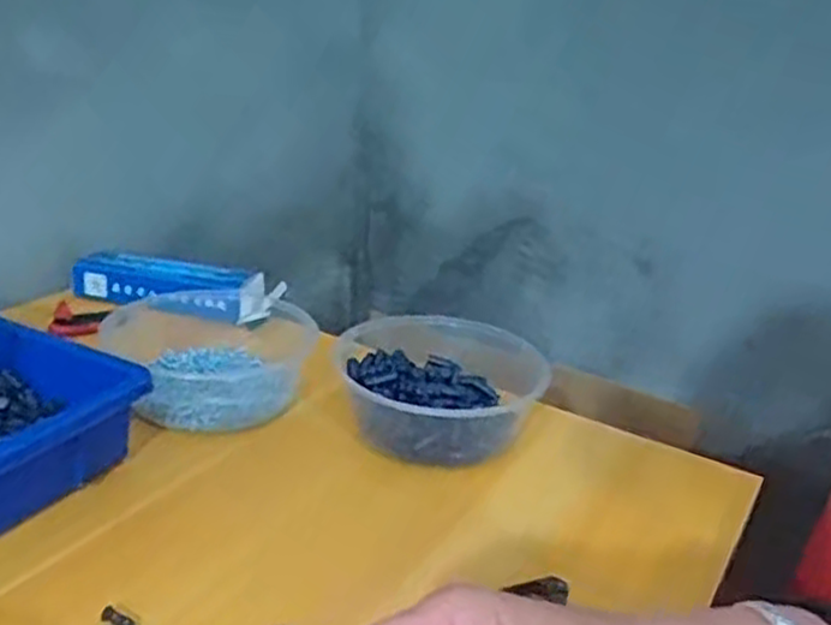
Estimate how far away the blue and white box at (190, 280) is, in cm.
75.4
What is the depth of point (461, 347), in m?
0.557
